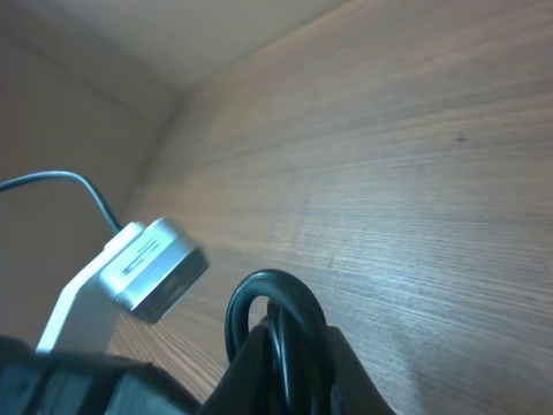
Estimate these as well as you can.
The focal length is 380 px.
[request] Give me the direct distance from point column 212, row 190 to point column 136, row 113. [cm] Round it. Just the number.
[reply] 47
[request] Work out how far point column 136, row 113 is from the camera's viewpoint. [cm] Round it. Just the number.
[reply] 93
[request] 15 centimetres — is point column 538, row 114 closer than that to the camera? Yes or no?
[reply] no
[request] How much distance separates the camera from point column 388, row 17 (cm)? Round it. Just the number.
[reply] 43
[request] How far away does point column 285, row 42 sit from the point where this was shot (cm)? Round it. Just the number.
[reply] 63
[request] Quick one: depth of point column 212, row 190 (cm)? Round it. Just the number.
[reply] 58
